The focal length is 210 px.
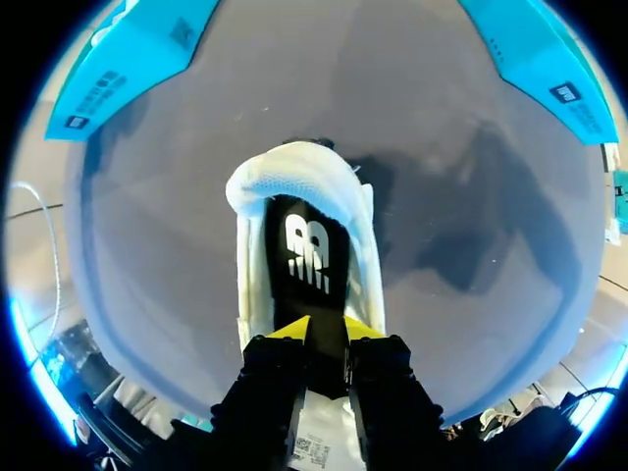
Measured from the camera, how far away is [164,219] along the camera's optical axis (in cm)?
18.1

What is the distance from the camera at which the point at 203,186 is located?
0.571 ft

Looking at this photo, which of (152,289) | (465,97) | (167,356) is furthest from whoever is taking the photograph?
(167,356)

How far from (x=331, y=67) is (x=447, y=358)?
365 millimetres

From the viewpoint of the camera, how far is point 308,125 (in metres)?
0.162

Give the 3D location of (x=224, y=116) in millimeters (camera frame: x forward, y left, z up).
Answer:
(160, 103, 125)

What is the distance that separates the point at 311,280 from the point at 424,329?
0.167m

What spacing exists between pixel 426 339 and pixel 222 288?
234mm

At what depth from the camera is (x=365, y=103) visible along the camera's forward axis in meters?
0.156

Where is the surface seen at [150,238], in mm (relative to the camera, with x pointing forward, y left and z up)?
(187, 219, 3)

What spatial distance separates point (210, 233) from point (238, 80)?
163 millimetres

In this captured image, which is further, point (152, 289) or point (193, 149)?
point (152, 289)

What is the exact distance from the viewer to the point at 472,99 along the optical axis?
0.146 meters

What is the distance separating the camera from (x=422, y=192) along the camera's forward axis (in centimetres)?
17.1

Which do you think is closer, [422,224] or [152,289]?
[422,224]

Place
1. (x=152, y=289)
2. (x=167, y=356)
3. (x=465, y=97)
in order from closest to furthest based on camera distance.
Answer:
(x=465, y=97), (x=152, y=289), (x=167, y=356)

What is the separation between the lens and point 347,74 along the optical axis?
0.491 feet

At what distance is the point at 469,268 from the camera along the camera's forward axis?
18.3 cm

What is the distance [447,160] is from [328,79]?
5.41 inches

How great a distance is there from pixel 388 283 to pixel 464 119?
0.192 m

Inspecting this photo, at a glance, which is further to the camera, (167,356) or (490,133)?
(167,356)

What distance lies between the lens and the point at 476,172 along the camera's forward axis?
0.164 meters

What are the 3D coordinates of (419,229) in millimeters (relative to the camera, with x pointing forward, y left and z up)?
(177, -84, 11)
